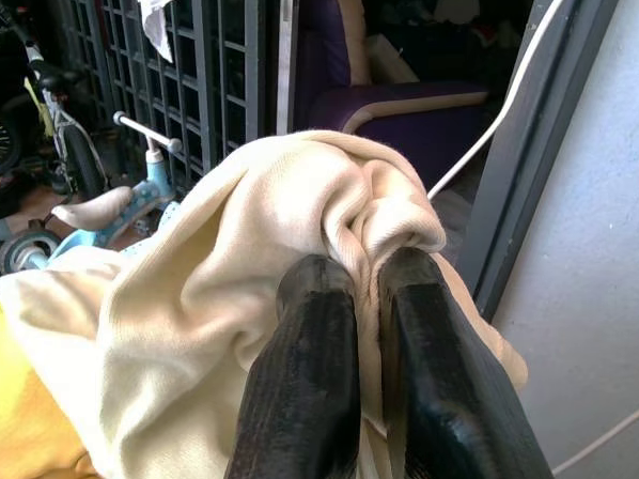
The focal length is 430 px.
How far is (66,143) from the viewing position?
145.4cm

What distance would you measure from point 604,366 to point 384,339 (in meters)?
0.768

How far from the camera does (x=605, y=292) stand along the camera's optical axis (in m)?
0.646

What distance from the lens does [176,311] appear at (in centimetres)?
9.5

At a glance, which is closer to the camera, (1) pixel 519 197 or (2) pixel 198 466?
(2) pixel 198 466

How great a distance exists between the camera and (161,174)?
1356 mm

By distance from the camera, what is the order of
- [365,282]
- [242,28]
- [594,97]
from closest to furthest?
[365,282] → [594,97] → [242,28]

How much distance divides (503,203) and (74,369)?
646mm

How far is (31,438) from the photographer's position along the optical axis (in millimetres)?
138

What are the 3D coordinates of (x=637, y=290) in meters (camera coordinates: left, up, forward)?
(-0.461, -0.074, 0.613)

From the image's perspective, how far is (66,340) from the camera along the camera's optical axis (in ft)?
0.467

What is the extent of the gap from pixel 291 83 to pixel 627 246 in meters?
0.893

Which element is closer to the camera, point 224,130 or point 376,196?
point 376,196

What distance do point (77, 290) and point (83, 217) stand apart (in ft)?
3.781

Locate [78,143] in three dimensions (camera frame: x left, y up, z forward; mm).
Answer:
(769, 305, 1380)

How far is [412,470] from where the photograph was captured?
0.209ft

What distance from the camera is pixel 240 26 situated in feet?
3.695

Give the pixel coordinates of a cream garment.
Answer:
(199,353)
